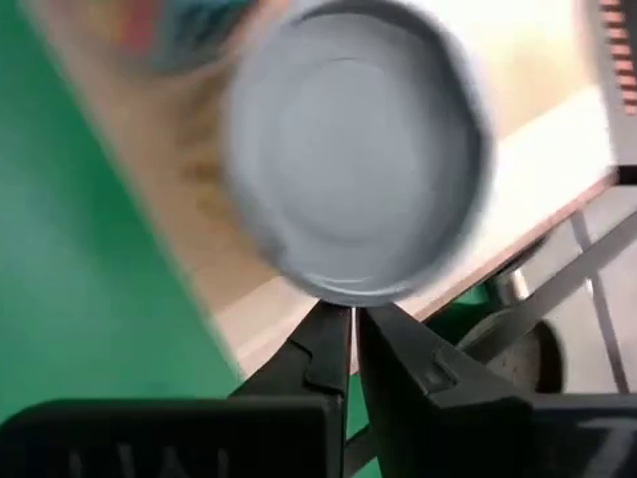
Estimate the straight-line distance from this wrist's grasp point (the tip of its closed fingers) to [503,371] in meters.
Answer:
0.219

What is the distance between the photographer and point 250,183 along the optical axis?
89 mm

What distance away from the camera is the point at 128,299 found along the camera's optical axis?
26.9 cm

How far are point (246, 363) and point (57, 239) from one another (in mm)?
165

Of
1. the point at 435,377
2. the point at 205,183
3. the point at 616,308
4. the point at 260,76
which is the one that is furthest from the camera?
the point at 616,308

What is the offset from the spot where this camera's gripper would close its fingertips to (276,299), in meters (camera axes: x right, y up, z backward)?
(-0.026, -0.004, -0.046)

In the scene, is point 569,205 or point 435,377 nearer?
point 435,377

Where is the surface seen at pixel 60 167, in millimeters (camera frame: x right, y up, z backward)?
(-147, 41, -244)

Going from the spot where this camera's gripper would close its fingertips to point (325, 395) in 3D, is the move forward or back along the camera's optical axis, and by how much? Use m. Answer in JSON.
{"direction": "back", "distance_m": 0.051}

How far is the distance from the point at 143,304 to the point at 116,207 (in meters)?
0.063

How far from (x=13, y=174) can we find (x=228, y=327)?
177 millimetres

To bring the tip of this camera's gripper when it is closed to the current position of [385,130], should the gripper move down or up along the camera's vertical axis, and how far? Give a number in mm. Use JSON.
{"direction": "up", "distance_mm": 42}

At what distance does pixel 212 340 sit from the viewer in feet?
0.967

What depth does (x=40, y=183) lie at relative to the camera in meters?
0.241

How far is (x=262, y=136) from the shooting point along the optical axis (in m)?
0.090

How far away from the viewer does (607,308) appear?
178.6 cm

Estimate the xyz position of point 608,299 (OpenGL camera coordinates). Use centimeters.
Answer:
(120.7, -25.1, -177.9)

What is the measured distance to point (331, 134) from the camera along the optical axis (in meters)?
0.094

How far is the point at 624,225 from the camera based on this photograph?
170 millimetres

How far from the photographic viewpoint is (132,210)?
0.863ft

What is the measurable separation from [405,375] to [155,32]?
0.117 metres

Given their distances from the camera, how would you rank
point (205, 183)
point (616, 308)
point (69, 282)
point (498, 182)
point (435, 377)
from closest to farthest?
1. point (435, 377)
2. point (205, 183)
3. point (498, 182)
4. point (69, 282)
5. point (616, 308)

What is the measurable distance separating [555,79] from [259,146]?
158 millimetres

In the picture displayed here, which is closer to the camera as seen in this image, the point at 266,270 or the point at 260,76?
the point at 260,76

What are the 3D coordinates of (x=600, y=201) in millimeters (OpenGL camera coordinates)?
(139, 19, -211)

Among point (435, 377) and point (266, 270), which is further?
point (266, 270)

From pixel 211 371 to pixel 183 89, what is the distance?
0.716 ft
